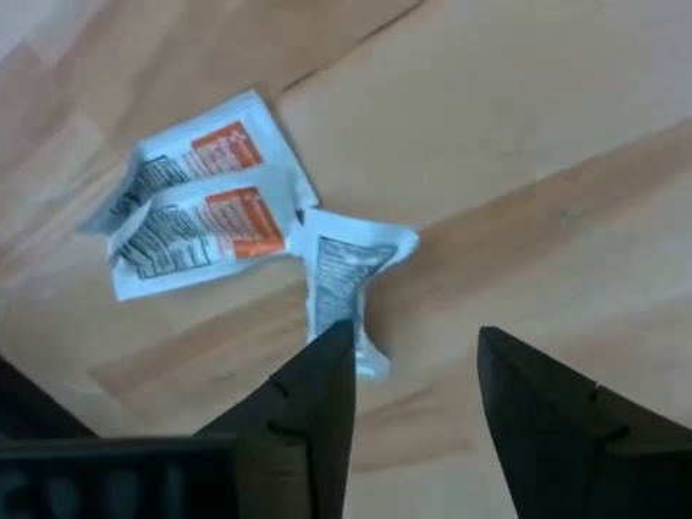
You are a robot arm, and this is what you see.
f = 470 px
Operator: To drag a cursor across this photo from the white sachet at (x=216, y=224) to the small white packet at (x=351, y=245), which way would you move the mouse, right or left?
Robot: Right.
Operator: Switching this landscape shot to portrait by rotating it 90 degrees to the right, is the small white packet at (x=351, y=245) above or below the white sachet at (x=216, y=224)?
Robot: Below.
